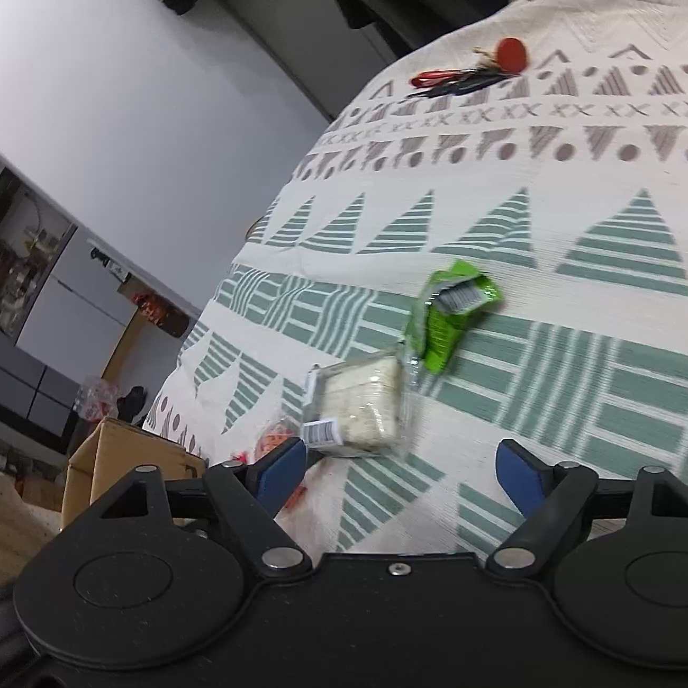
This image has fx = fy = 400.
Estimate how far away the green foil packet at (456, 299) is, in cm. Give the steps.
Actual size: about 5.3 cm
Endpoints: (413, 350), (480, 272)
Size in pixels = sqrt((480 - 413)^2 + (350 - 272)^2) = 103 px
Distance = focal length * actual size / size in pixels = 400 * 5.3 / 103 = 20.6 cm
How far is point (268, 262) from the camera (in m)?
0.385
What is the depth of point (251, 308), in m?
0.360
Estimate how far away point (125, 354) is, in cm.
200.4
